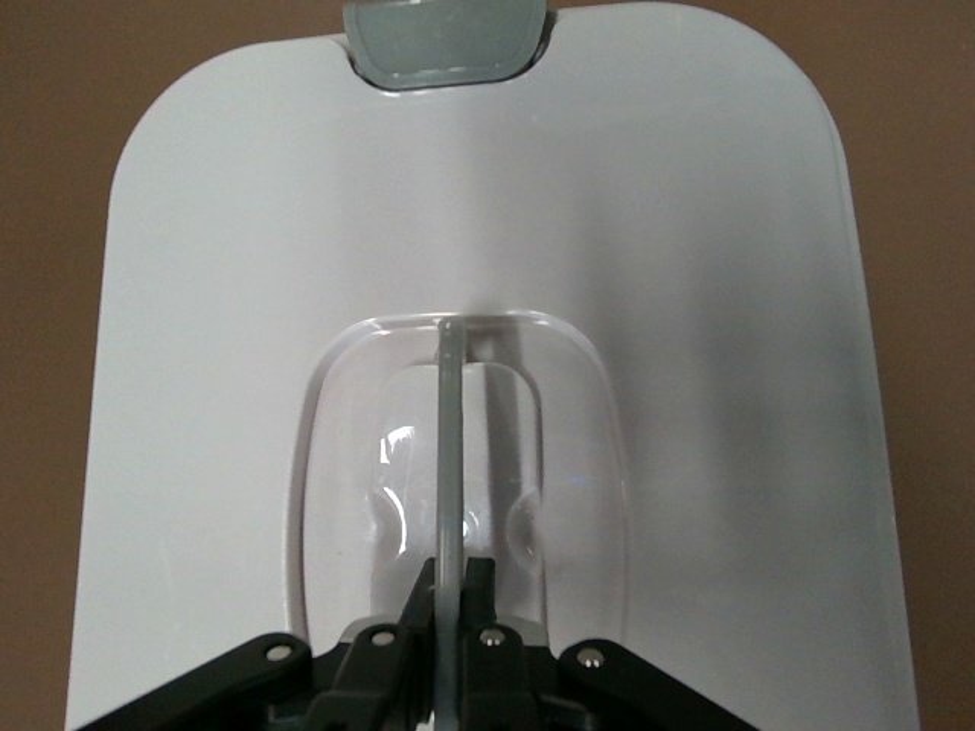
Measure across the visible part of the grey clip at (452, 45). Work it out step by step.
Actual size ≈ 7.7 cm
Opposite edges: (351, 45), (538, 45)
Size in the image = 538 − 351 = 187 px
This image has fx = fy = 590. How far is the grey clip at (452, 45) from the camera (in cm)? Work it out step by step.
Distance from the camera = focal length × actual size / size in the image = 590 × 7.7 / 187 = 24.3 cm
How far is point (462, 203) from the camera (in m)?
0.23
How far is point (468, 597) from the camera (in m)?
0.14
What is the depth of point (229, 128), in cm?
25.1
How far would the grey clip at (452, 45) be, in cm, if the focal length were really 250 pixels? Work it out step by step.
Distance from the camera = focal length × actual size / size in the image = 250 × 7.7 / 187 = 10.3 cm
